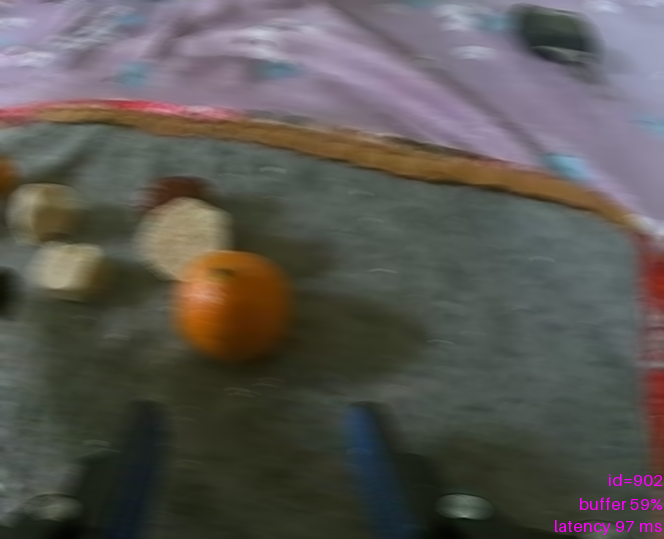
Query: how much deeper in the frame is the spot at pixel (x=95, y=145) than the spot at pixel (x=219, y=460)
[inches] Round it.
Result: Measured from the camera, the spot at pixel (x=95, y=145) sits behind the spot at pixel (x=219, y=460) by 3 in.
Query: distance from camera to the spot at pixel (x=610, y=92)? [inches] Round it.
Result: The distance between the lens and the spot at pixel (x=610, y=92) is 10 in.
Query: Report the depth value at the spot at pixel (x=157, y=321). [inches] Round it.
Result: The distance from the camera to the spot at pixel (x=157, y=321) is 6 in.
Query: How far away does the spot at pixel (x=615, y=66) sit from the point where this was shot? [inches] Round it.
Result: In this image, the depth of the spot at pixel (x=615, y=66) is roughly 11 in.
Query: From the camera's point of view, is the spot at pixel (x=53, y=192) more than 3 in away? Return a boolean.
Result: true
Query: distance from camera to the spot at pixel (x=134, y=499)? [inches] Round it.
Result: From the viewpoint of this photo, the spot at pixel (x=134, y=499) is 3 in away.
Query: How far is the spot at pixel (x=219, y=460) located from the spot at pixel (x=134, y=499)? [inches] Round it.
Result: The distance separating the spot at pixel (x=219, y=460) and the spot at pixel (x=134, y=499) is roughly 2 in.
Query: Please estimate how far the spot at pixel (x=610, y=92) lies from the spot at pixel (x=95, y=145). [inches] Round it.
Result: Taking depth into account, the spot at pixel (x=610, y=92) and the spot at pixel (x=95, y=145) are 12 in apart.
